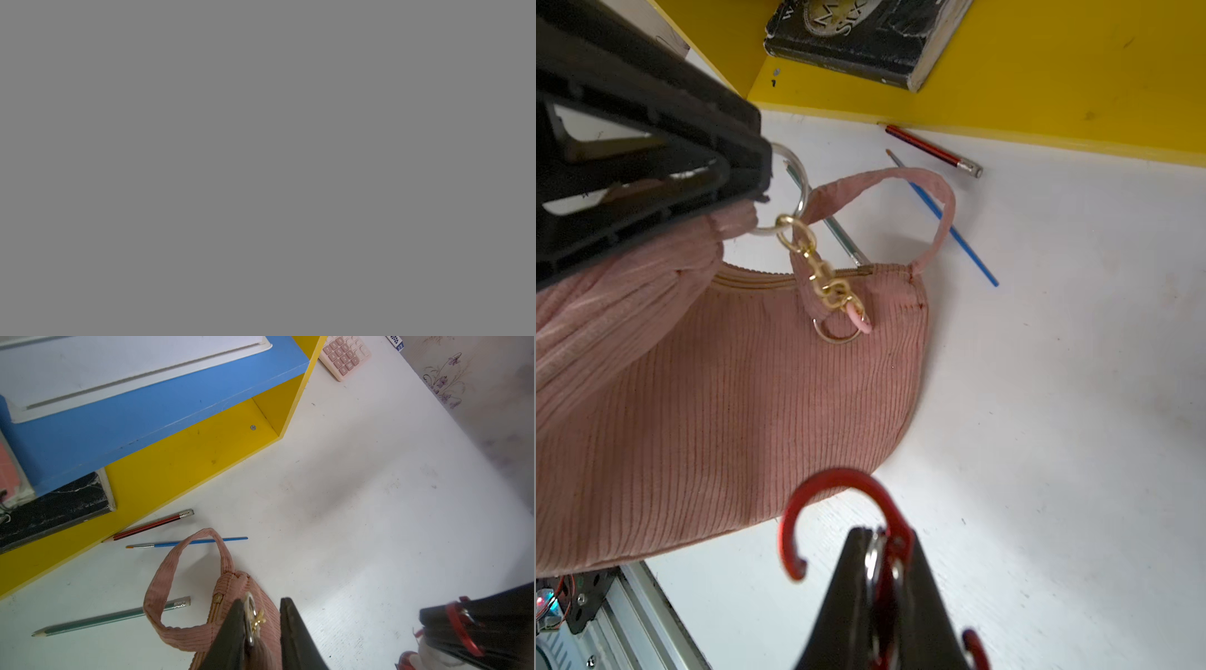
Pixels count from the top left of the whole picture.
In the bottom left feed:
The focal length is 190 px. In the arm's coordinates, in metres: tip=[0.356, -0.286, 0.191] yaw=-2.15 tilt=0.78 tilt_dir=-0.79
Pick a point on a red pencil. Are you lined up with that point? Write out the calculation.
Red pencil: pixel (153, 525)
Where the gripper would land if lowered vertically: (239, 578)
Gap right in the picture: about -0.117 m
Gap up in the picture: about 0.064 m
Picture right, in the arm's axes = (cos(yaw), sin(yaw)) = (cos(-2.15), sin(-2.15)) = (-0.547, -0.837)
Picture up, in the arm's axes = (-sin(yaw), cos(yaw)) = (0.837, -0.547)
Move = gap right * picture right + gap up * picture up = -0.117 * (-0.547, -0.837) + 0.064 * (0.837, -0.547) = (0.118, 0.063) m
Goal = tip + move = (0.356, -0.286) + (0.118, 0.063) = (0.474, -0.223) m
Length of the move = sqrt(0.118^2 + 0.063^2) = 0.134 m
Lined up (within 0.02 m)? 0.134 >= 0.02, so no
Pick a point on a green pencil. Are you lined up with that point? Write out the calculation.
Green pencil: pixel (109, 617)
Where the gripper would land if lowered vertically: (239, 578)
Gap right in the picture: about -0.153 m
Gap up in the picture: about -0.042 m
Picture right, in the arm's axes = (cos(yaw), sin(yaw)) = (cos(-2.15), sin(-2.15)) = (-0.547, -0.837)
Picture up, in the arm's axes = (-sin(yaw), cos(yaw)) = (0.837, -0.547)
Move = gap right * picture right + gap up * picture up = -0.153 * (-0.547, -0.837) + (-0.042) * (0.837, -0.547) = (0.049, 0.151) m
Goal = tip + move = (0.356, -0.286) + (0.049, 0.151) = (0.405, -0.135) m
Length of the move = sqrt(0.049^2 + 0.151^2) = 0.159 m
Lined up (within 0.02 m)? 0.159 >= 0.02, so no
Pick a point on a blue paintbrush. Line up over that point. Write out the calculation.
Blue paintbrush: pixel (203, 541)
Where the gripper would land if lowered vertically: (239, 578)
Gap right in the picture: about -0.050 m
Gap up in the picture: about 0.045 m
Picture right, in the arm's axes = (cos(yaw), sin(yaw)) = (cos(-2.15), sin(-2.15)) = (-0.547, -0.837)
Picture up, in the arm's axes = (-sin(yaw), cos(yaw)) = (0.837, -0.547)
Move = gap right * picture right + gap up * picture up = -0.050 * (-0.547, -0.837) + 0.045 * (0.837, -0.547) = (0.065, 0.017) m
Goal = tip + move = (0.356, -0.286) + (0.065, 0.017) = (0.421, -0.269) m
Length of the move = sqrt(0.065^2 + 0.017^2) = 0.067 m
Already lined up (within 0.02 m)? 0.067 >= 0.02, so no
